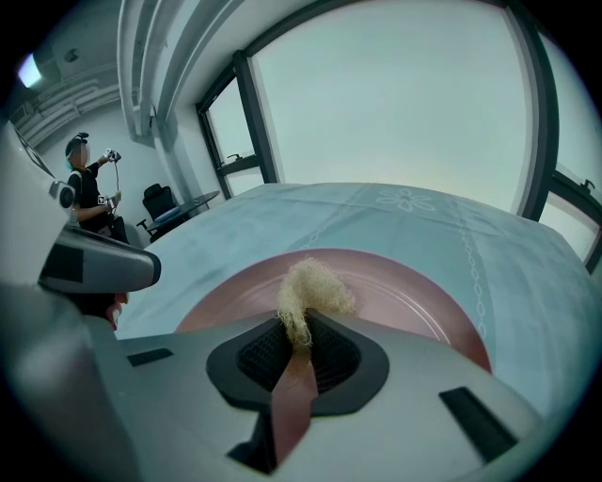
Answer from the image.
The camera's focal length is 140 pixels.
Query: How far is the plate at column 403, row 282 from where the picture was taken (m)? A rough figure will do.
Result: 0.11 metres
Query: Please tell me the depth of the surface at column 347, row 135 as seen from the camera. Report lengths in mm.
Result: 643 millimetres
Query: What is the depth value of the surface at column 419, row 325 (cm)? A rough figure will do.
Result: 9 centimetres
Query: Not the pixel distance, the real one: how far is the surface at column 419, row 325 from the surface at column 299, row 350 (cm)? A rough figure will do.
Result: 10 centimetres
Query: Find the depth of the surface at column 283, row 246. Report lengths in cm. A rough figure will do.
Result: 24 centimetres
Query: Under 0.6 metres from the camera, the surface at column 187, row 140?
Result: no
